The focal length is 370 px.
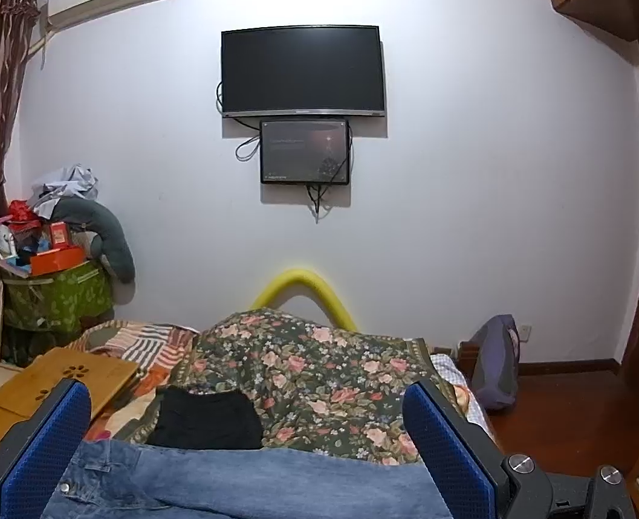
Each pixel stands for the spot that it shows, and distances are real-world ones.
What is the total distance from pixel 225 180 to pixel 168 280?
23.96 inches

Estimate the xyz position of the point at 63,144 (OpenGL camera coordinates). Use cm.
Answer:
(-141.1, 69.0, -167.7)

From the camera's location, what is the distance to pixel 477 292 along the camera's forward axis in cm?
179.8

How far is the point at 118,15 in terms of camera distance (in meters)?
1.520

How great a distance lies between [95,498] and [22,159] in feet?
7.209

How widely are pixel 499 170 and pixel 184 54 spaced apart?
64.81 inches

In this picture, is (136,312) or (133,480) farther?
(136,312)

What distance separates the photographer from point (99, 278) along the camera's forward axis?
1.685 metres

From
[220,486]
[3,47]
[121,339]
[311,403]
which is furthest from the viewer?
[3,47]

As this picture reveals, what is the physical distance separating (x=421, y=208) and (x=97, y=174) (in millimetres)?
1682

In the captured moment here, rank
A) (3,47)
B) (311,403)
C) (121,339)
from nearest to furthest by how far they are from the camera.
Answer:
(311,403) < (121,339) < (3,47)

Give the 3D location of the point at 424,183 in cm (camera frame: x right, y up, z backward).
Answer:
(50.1, 35.6, -169.1)

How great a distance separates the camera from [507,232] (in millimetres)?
1723

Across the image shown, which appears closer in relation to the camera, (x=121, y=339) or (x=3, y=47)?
(x=121, y=339)

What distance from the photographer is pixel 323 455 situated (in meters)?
0.566

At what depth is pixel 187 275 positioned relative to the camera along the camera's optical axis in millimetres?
1833

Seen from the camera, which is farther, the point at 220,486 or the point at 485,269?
the point at 485,269

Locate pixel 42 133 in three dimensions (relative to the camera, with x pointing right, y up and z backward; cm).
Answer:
(-157.6, 79.2, -165.7)

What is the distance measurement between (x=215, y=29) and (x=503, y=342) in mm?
2047

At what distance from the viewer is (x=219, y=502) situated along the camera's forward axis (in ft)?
1.369

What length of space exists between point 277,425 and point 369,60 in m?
1.514

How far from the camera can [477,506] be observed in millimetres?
72

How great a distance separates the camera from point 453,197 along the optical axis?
66.86 inches
